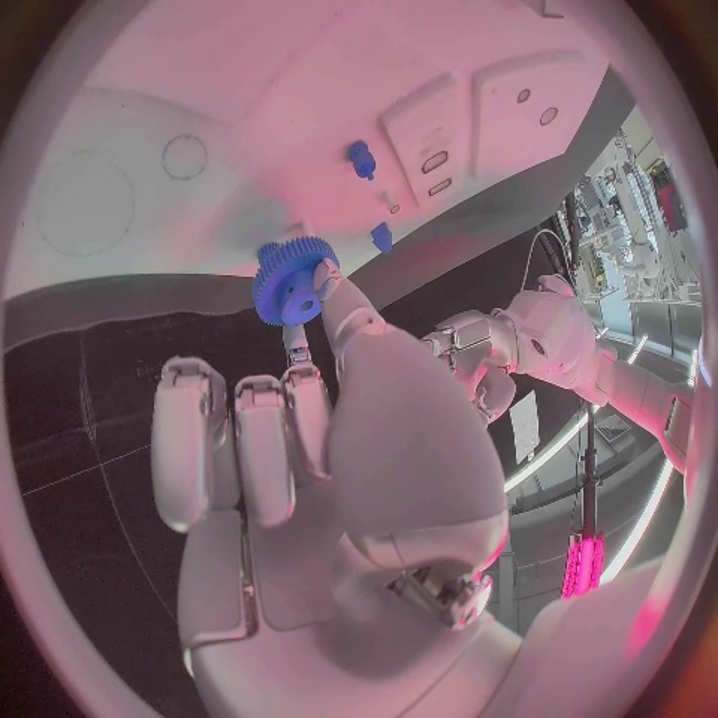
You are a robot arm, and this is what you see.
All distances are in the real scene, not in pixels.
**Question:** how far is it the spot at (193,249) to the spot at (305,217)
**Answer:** The segment joining the spot at (193,249) and the spot at (305,217) has a length of 97 mm.

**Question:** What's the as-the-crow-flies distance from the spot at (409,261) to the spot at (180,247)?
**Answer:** The vector from the spot at (409,261) to the spot at (180,247) has a length of 373 mm.

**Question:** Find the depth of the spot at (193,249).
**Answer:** Seen from the camera, the spot at (193,249) lies at a depth of 121 mm.

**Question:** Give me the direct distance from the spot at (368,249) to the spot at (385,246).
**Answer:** The distance separating the spot at (368,249) and the spot at (385,246) is roughly 54 mm.

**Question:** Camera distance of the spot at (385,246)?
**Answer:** From where the picture was taken, the spot at (385,246) is about 221 mm away.

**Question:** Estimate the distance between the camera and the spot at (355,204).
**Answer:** The spot at (355,204) is at a depth of 169 mm.

